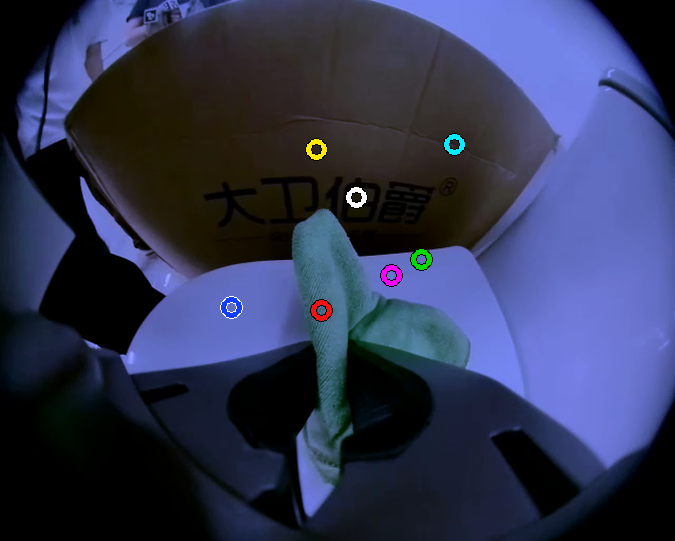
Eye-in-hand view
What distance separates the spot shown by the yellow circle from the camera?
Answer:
Depth: 155 millimeters.
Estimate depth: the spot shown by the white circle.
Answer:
It's 214 millimeters away.
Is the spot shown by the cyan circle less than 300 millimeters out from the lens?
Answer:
Yes.
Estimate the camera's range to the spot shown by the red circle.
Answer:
94 millimeters or so.
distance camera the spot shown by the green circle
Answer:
163 millimeters from the camera.
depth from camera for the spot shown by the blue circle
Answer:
I'd estimate 129 millimeters.
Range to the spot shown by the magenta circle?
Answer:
About 155 millimeters from the camera.
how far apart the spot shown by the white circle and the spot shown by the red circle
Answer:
I'd say 177 millimeters.
